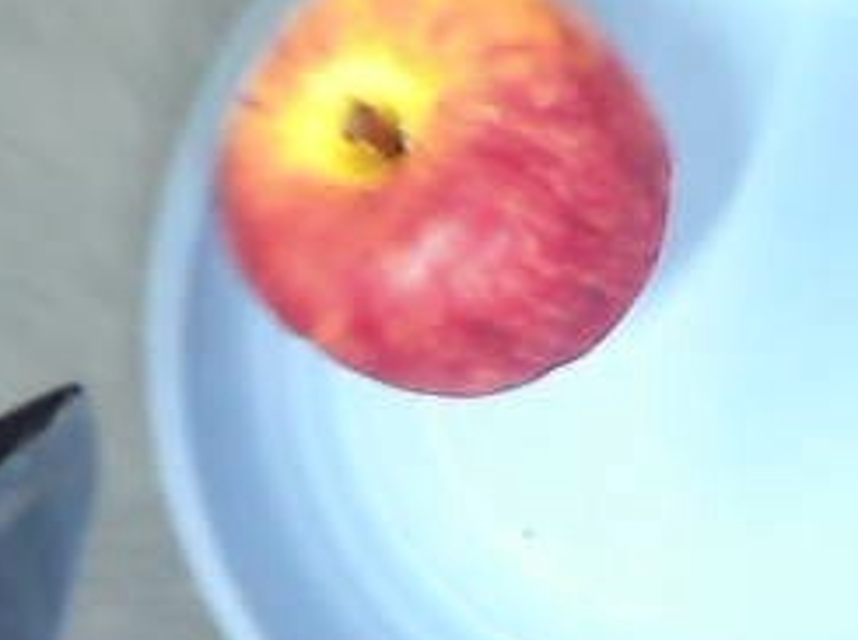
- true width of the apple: 74 millimetres
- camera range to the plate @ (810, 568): 309 millimetres
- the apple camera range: 249 millimetres
